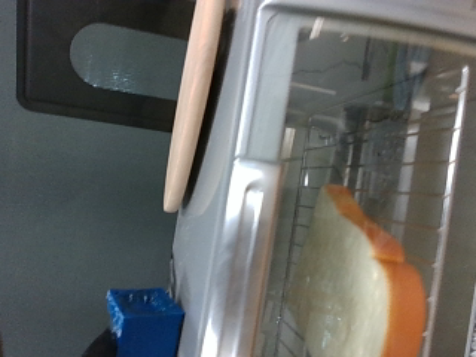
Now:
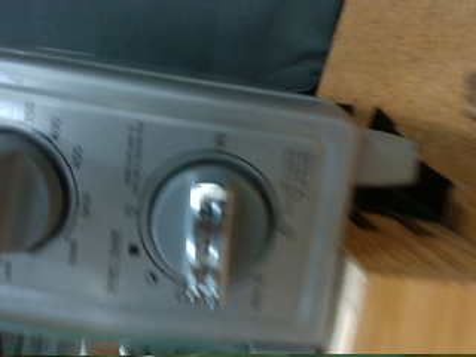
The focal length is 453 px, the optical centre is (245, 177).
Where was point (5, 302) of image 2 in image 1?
[411, 18]
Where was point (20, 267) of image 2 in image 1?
out of view
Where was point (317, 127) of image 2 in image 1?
out of view
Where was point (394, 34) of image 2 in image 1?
out of view
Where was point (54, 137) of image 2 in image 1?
out of view
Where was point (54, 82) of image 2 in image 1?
out of view
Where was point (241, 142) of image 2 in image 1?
out of view
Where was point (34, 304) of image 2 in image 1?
[429, 19]
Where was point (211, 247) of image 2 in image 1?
out of view
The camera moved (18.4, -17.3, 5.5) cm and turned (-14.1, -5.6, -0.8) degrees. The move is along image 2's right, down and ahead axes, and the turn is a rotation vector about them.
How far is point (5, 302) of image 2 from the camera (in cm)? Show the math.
Match in image 1: (411, 18)
Lens distortion: small
Corrected for the turn = (411, 18) rotated by (14.1, 5.6, 0.8) degrees = (494, -131)
Shift in x = 494 - 5 = 489 px
Pixels from centre = 494 - 245 = 249 px
Depth = (focal length × move right - pixels from centre × move ahead) / shift = (453 × 18.4 - 249 × 5.5) / 489 = (8335.2 - 1369.5) / 489 = 6965.7 / 489 = 14.2 cm
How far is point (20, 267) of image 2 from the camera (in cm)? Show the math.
Match in image 1: out of view, so can't triangulate
Depth by eye ≈ 14.0 cm
